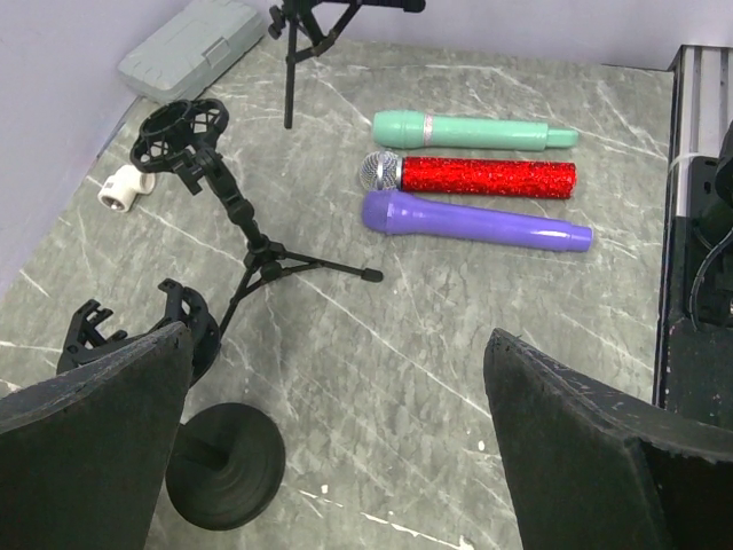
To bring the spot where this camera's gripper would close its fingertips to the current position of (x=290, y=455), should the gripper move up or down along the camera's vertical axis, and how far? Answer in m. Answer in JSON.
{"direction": "down", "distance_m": 0.147}

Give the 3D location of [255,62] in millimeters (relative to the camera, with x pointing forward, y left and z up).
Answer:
(734, 165, 317)

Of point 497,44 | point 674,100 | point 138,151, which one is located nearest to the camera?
point 138,151

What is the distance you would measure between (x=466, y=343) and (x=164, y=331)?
1.272 feet

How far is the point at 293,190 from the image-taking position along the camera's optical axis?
603 millimetres

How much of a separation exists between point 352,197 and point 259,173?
129 millimetres

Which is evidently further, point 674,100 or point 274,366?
point 674,100

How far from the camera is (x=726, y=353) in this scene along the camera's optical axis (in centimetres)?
44.6

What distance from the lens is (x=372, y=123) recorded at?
596 mm

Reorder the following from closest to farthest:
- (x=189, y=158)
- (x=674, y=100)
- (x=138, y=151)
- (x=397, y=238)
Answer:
(x=189, y=158) → (x=138, y=151) → (x=397, y=238) → (x=674, y=100)

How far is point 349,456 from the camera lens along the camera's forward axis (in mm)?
444

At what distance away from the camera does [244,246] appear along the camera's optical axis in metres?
0.570

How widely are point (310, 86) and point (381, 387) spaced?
0.443m

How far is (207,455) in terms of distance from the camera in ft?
1.324

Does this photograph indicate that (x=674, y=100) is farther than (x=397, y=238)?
Yes

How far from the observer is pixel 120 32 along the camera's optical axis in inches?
27.10

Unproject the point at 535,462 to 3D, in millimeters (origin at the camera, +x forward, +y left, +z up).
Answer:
(105, -36, -40)

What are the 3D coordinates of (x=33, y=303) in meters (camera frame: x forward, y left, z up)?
(0.567, 0.390, -0.033)

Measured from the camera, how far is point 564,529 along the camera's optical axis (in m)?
0.091

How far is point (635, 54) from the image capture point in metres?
0.670

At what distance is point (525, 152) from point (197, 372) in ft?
1.478

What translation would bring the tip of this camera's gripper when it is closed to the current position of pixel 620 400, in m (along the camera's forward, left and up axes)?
(-0.058, -0.055, -0.005)

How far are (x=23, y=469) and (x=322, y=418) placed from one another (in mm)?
404

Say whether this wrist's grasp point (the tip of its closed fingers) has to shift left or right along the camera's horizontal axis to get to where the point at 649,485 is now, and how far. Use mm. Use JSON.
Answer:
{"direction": "right", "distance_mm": 46}

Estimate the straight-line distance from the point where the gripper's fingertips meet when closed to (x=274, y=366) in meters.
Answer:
0.364

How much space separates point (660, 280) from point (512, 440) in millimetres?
456

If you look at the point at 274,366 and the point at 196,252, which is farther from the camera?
the point at 196,252
